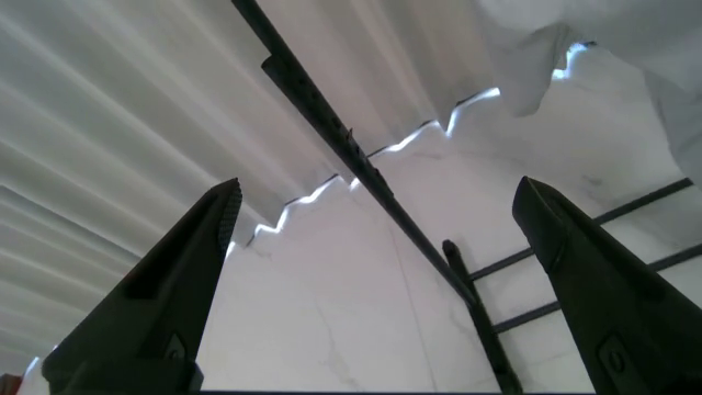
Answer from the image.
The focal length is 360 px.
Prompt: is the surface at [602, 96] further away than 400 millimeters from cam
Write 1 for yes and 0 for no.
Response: 1

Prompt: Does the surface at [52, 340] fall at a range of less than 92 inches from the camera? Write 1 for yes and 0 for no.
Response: 1

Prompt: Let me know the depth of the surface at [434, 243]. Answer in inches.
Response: 39.9 inches.

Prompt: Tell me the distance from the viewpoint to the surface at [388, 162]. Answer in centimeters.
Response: 132.0 centimeters.

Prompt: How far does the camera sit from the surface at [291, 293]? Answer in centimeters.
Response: 120.1 centimeters.

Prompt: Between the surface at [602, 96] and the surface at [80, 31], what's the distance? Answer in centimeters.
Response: 144.3 centimeters.

